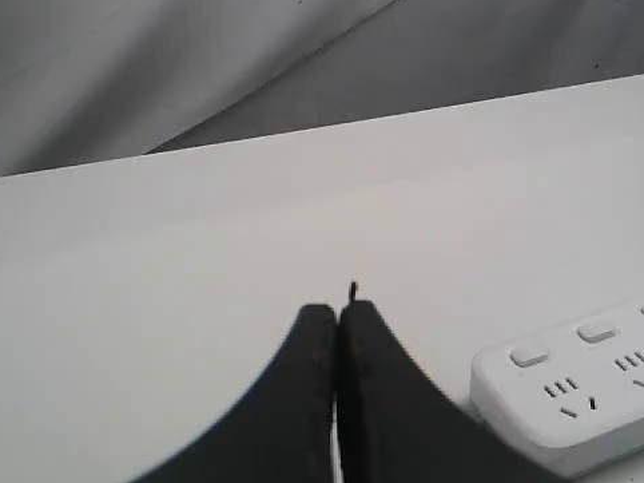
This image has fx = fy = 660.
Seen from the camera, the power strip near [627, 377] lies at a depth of 329 mm.
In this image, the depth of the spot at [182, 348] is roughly 424 mm.
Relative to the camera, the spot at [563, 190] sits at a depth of 539 mm.
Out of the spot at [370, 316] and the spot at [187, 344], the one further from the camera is the spot at [187, 344].
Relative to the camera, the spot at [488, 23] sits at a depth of 1018 mm.
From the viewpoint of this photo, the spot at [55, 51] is 844 mm away.
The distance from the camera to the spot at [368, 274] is 468 mm.
